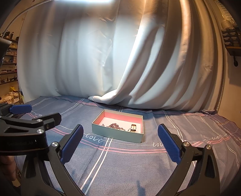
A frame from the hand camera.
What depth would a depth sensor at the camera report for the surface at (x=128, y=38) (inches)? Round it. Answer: 17
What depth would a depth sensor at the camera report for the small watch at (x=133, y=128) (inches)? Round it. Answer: 13
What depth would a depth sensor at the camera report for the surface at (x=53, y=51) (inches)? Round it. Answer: 20
